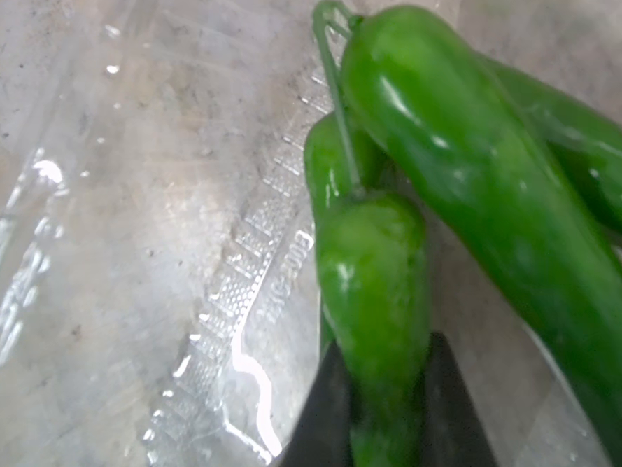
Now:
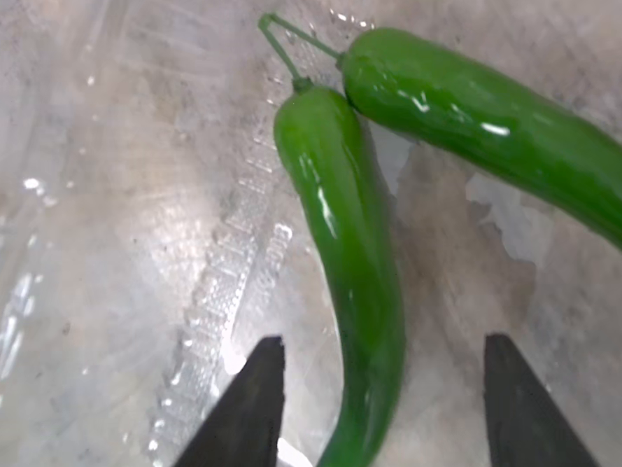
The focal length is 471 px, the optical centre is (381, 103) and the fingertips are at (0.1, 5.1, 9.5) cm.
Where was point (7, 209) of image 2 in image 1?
[15, 195]
